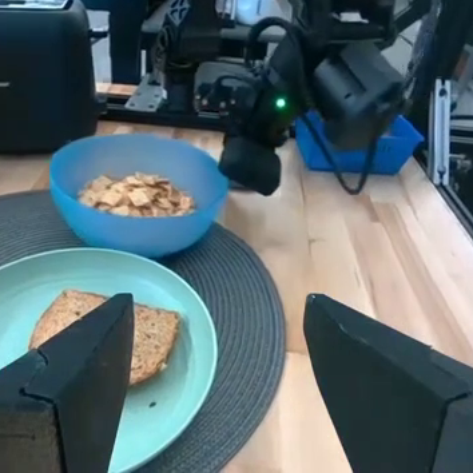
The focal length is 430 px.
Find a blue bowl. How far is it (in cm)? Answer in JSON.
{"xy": [119, 154], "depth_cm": 49.1}
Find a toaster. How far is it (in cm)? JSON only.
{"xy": [12, 47], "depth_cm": 49.8}
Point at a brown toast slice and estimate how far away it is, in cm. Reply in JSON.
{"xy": [158, 321], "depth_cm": 32.5}
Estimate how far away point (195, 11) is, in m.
0.574
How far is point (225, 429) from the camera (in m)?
0.279
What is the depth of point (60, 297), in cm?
34.4
